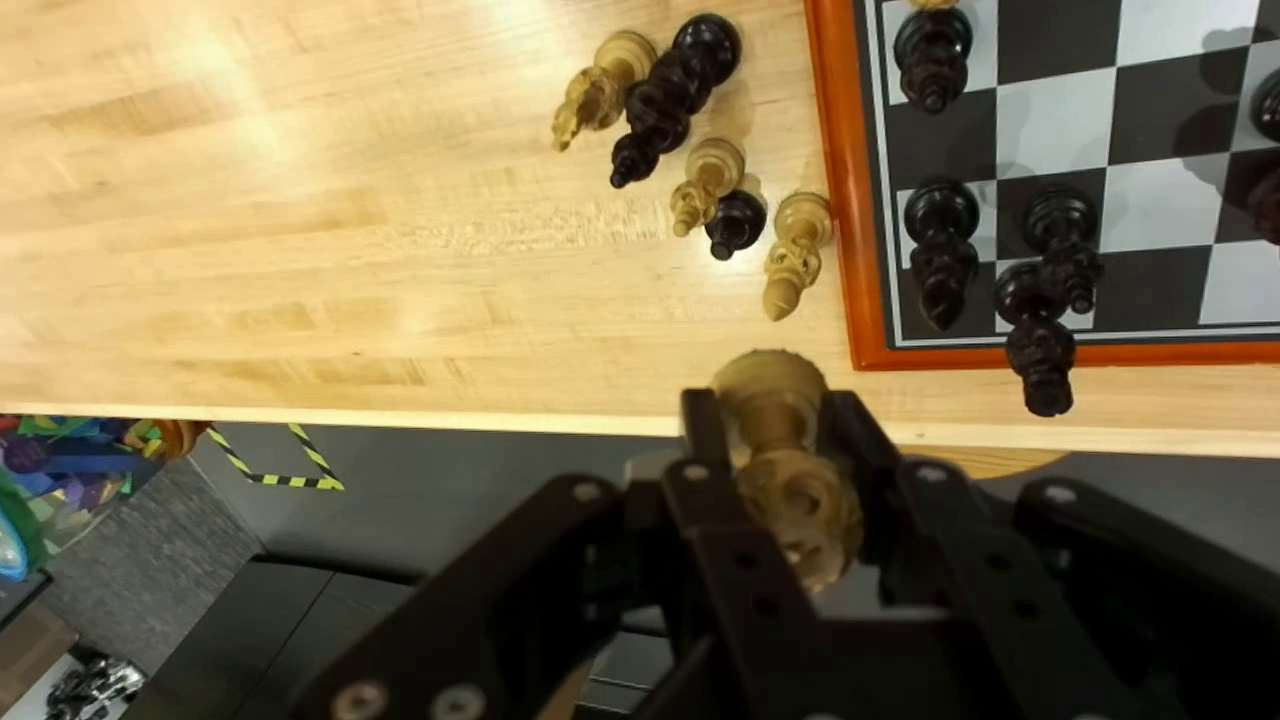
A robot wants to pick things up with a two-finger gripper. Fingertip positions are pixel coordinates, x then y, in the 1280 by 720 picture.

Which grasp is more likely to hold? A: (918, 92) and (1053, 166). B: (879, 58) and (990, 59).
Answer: B

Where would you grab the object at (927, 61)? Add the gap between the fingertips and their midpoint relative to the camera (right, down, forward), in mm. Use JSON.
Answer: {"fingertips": [[871, 65], [1000, 55]], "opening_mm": 44, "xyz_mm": [106, -109, 266]}

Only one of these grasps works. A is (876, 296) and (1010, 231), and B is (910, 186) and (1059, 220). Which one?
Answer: A

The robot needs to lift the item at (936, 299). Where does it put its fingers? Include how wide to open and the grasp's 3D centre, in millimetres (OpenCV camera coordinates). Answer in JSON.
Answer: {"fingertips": [[920, 325], [970, 211]], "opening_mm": 53, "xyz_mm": [117, -34, 284]}

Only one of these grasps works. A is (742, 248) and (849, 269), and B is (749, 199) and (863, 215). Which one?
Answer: A

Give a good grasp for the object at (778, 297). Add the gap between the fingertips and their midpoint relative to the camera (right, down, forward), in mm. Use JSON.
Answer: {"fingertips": [[748, 249], [830, 305]], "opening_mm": 45, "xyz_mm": [66, -37, 326]}

